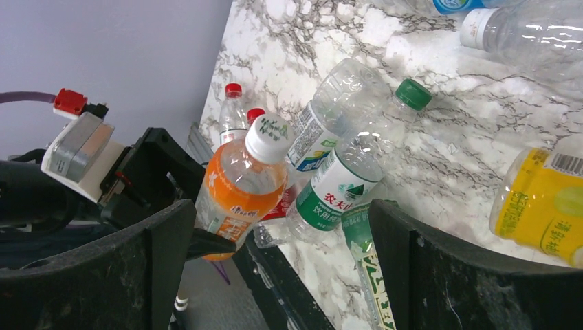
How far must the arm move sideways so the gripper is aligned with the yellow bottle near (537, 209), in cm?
Just about 15.4 centimetres to the right.

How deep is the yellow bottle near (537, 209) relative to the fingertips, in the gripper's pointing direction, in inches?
Roughly 0.4 inches.

